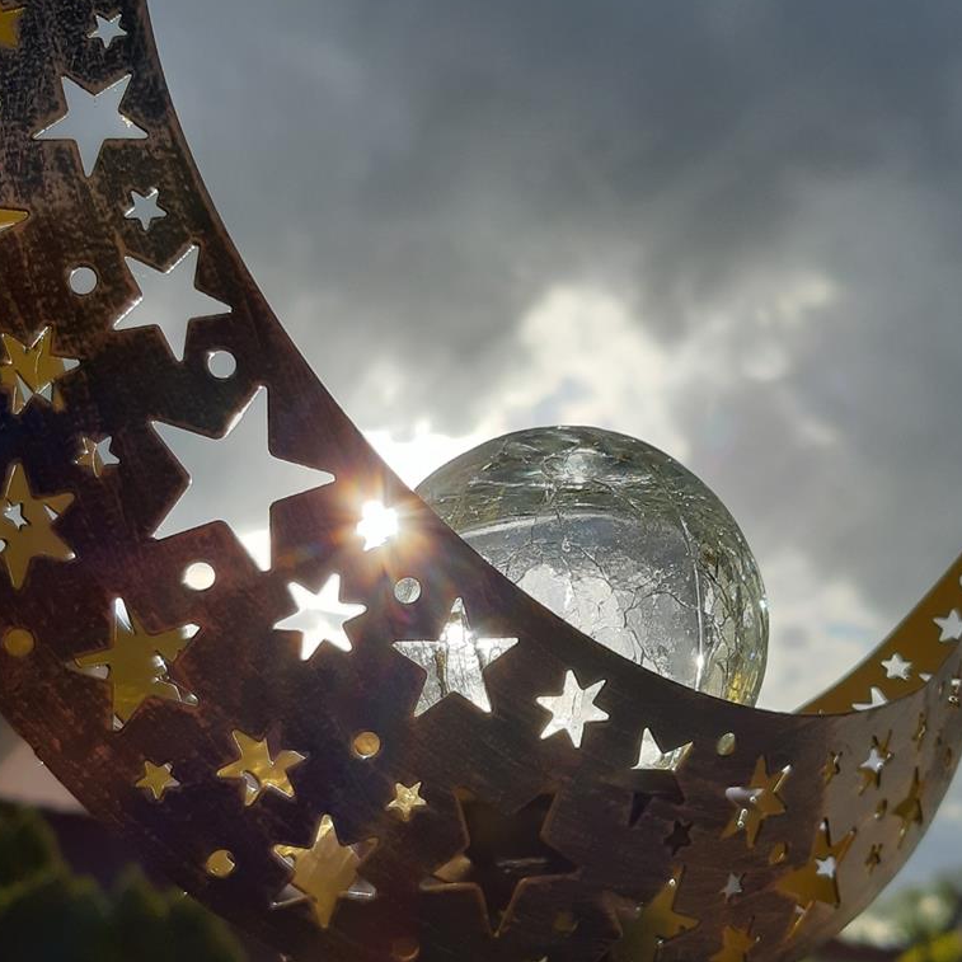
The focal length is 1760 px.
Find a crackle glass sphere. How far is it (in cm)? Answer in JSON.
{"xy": [616, 550], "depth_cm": 39.8}
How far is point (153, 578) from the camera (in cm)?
35.2
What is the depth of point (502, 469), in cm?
41.3
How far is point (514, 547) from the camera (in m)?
0.399
